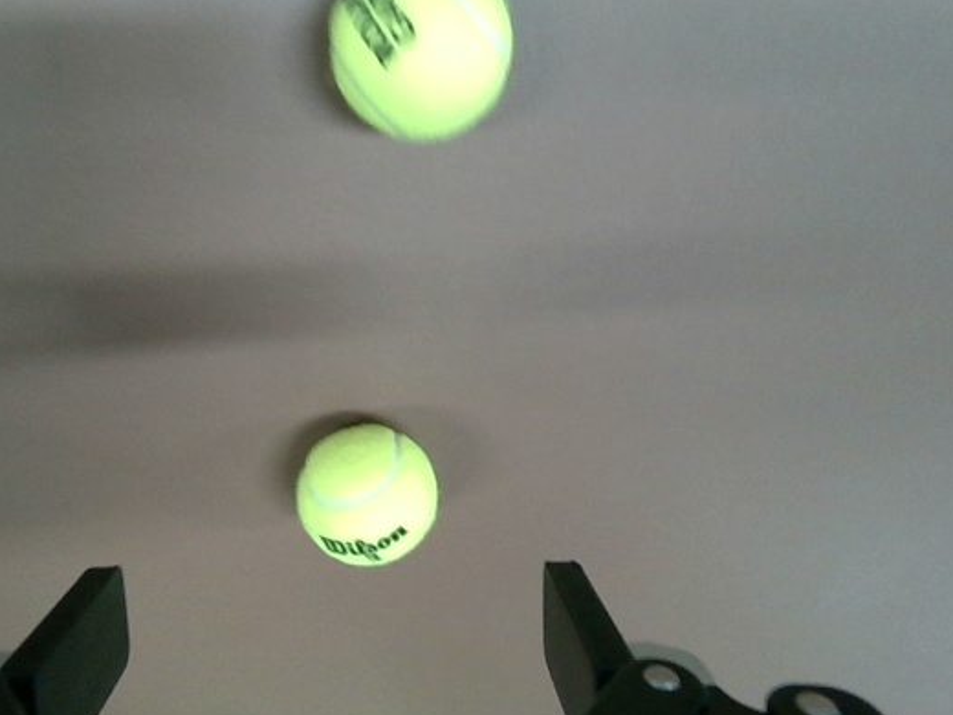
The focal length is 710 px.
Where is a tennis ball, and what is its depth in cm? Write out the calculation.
Pixel: (420, 26)
Endpoints: (330, 42), (512, 42)
Size in pixels = 512 − 330 = 182 px
Real size ≈ 6.6 cm
Distance = focal length × real size ÷ size in pixels = 710 × 6.6 ÷ 182 = 25.7 cm
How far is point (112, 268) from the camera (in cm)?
31.4
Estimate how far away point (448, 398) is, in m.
0.372
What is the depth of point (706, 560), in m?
0.458
